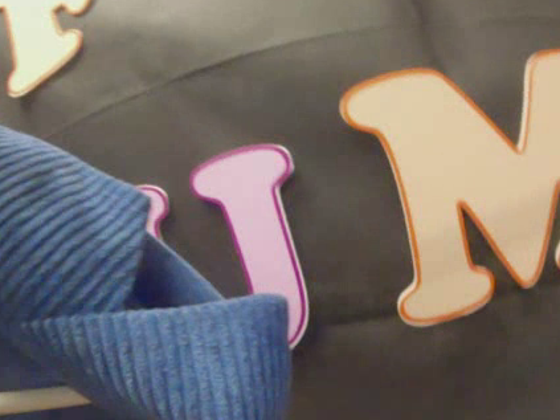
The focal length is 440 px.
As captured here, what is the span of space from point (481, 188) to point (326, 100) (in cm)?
19.9

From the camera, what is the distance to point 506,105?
42.0 centimetres

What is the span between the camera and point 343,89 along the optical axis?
460 mm

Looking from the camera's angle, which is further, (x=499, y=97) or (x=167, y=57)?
(x=167, y=57)

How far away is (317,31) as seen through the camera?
0.474m

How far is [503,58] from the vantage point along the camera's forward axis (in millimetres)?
426

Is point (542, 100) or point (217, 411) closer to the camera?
point (217, 411)

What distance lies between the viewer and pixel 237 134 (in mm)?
485

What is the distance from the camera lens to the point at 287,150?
46.9cm

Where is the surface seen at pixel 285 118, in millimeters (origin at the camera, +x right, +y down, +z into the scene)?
(7, -118, 473)

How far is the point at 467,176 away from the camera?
0.419 metres

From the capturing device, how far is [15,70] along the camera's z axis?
57.9 cm

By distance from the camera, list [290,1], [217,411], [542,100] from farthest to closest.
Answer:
[290,1] → [542,100] → [217,411]

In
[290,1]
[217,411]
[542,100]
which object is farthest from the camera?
[290,1]

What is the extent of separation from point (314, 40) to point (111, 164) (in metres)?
0.310

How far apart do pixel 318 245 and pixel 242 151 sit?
144 mm

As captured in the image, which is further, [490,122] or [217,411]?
[490,122]

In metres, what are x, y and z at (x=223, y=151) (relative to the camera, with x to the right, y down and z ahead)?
(-0.064, -0.078, 0.488)

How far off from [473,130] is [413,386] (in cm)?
32.8

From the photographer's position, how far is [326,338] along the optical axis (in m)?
0.456

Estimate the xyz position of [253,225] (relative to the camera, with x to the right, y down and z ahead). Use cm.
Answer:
(-2.9, 2.0, 47.0)

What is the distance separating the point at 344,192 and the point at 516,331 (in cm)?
26.5

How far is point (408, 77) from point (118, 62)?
37.3cm
